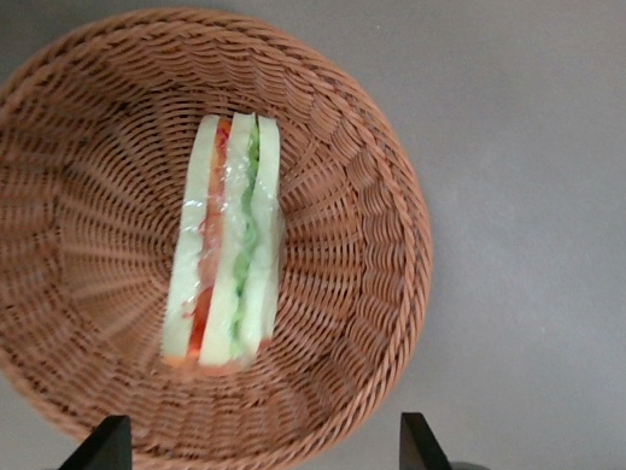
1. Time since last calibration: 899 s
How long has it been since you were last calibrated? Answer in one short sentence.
It has been 899 seconds since my last calibration.
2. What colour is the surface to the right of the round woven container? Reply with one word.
Grey
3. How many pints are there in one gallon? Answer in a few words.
Eight pints
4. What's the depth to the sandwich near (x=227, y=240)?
Approximately 0.234 m
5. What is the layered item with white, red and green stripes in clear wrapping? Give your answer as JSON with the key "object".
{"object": "sandwich"}
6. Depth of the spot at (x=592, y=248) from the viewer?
Approximately 0.315 m
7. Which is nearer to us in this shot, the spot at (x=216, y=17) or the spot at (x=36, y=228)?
The spot at (x=216, y=17)
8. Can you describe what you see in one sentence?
A wrapped sandwich lies in a round, reddish-brown woven basket on a plain grey surface, with the dark tips of my gripper at the bottom edge.
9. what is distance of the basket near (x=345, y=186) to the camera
Approximately 0.304 m
